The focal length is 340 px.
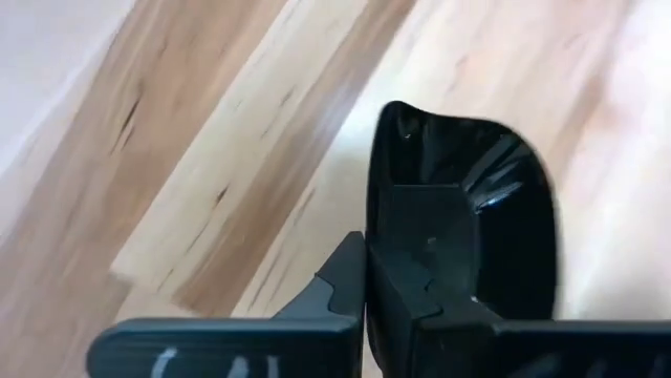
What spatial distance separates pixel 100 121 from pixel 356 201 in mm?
97

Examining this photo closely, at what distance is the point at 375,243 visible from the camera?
0.316 feet

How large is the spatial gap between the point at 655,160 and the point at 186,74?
221mm

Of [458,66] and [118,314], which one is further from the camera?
[458,66]

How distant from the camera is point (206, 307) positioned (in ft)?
0.395

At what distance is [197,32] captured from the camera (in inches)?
4.99

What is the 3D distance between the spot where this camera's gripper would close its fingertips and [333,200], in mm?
31

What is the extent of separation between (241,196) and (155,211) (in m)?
0.030

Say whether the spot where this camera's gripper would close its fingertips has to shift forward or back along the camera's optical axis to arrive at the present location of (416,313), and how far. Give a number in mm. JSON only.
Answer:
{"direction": "back", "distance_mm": 49}

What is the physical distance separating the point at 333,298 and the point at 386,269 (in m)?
0.019

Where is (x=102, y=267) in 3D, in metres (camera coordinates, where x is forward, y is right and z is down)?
(0.114, -0.080, 0.026)

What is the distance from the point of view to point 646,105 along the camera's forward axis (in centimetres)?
16.9

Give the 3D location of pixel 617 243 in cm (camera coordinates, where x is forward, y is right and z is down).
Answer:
(16.0, 13.3, 2.4)

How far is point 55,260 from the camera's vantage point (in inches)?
4.40

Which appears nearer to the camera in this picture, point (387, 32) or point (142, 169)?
point (142, 169)

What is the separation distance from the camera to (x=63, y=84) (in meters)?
0.116

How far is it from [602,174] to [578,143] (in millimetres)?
20

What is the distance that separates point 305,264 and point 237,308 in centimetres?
2.9

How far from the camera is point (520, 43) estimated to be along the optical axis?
15.7cm

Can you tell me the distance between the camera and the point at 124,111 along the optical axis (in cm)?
11.9

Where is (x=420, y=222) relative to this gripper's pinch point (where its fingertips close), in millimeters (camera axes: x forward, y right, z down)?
(16, 21, -8)

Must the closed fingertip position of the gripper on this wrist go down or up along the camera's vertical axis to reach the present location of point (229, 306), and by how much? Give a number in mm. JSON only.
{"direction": "down", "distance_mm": 22}

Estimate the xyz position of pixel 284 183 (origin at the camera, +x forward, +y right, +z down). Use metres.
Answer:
(0.129, -0.020, -0.003)

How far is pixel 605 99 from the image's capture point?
0.164m
